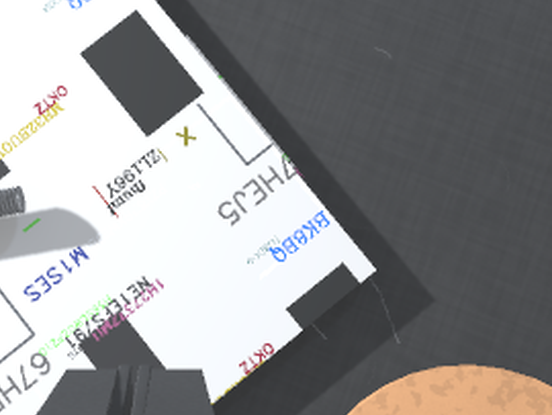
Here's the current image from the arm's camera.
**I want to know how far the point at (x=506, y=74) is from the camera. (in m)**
Close to 0.257 metres.

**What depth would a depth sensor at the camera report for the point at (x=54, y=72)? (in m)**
0.237 metres, roughly.

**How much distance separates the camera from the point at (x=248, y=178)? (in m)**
Approximately 0.238 metres.

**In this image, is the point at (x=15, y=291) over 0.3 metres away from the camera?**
No

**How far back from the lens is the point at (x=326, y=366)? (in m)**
Around 0.245 metres.

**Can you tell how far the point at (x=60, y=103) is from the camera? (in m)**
The point at (x=60, y=103) sits about 0.236 metres away.

